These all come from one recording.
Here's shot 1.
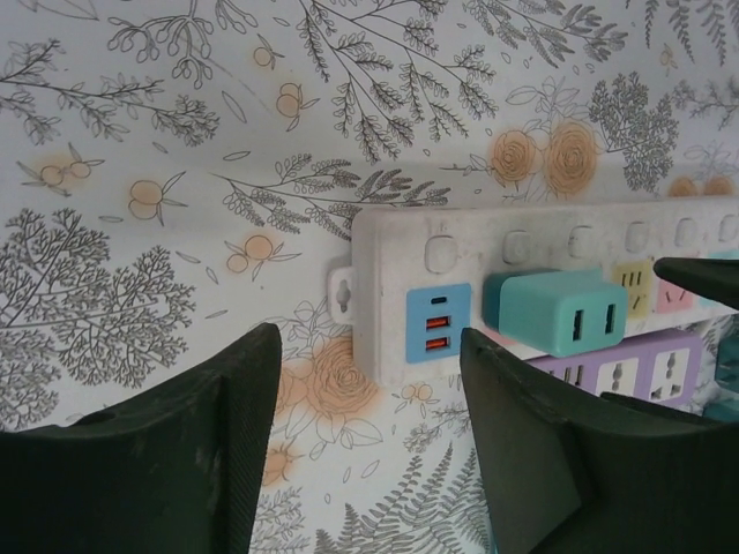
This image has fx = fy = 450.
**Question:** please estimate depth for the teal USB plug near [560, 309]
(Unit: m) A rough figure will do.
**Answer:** ~0.17 m.

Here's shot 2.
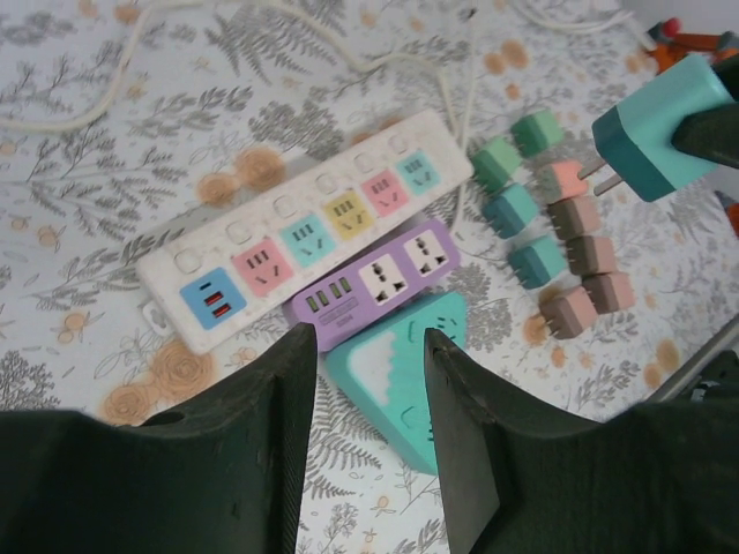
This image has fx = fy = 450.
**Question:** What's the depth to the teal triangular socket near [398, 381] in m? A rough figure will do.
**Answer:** ~0.34 m.

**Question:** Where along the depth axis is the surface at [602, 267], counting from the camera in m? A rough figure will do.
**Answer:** ~0.48 m.

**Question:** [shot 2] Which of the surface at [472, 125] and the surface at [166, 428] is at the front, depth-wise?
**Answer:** The surface at [166, 428].

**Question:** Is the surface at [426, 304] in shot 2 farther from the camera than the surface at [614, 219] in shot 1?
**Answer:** Yes.

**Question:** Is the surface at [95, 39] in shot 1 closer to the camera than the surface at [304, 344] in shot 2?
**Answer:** No.

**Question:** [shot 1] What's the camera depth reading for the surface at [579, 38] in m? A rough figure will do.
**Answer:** ~0.24 m.

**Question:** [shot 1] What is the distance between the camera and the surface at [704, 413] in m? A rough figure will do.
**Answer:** ~0.36 m.

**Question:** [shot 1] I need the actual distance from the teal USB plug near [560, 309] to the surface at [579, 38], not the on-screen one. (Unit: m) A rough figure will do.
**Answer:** ~0.16 m.

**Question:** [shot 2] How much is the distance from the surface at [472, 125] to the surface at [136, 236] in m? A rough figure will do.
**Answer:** ~0.35 m.

